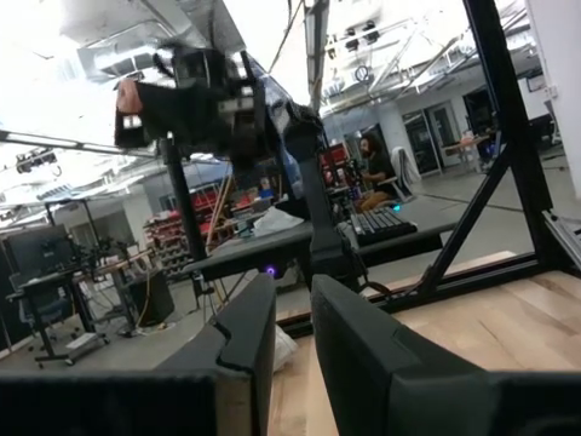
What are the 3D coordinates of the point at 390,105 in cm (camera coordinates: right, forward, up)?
(125.1, 510.0, 142.1)

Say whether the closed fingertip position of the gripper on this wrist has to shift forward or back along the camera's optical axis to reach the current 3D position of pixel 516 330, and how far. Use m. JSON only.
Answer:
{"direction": "forward", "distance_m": 0.458}

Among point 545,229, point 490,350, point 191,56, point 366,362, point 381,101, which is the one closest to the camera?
point 366,362

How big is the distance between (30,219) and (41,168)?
700mm

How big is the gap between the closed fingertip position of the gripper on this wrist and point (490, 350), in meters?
0.524

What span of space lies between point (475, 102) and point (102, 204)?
4896 millimetres

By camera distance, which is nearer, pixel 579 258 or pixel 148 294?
pixel 579 258

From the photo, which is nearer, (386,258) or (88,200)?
(386,258)

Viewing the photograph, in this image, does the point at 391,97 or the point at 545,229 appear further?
the point at 391,97

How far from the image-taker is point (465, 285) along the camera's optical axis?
742 millimetres

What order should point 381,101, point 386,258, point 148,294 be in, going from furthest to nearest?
point 381,101
point 148,294
point 386,258

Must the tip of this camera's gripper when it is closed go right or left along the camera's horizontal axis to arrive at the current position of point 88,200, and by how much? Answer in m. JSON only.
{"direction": "left", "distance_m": 2.597}

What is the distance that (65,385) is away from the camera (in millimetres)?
33

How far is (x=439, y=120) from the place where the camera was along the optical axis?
17.043 ft

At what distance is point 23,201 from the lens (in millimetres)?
4607

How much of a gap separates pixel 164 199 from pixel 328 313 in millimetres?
5152

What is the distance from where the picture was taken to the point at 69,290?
149.85 inches

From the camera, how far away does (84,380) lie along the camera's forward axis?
3.3cm

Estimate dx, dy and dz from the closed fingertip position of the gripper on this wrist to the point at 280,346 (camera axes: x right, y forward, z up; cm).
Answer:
(-1.9, 54.8, -19.7)

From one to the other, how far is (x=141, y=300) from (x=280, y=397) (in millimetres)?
3711

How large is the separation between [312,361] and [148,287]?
11.851 ft

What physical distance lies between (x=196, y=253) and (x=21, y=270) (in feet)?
11.120

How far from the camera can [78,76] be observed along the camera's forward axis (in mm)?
3467

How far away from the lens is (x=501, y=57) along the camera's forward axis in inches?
26.28

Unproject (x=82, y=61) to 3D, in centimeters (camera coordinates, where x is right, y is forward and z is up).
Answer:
(-183.9, 331.6, 139.0)

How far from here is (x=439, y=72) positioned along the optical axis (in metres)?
4.976

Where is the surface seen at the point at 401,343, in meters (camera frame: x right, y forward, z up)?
(0.019, 0.068, -0.021)
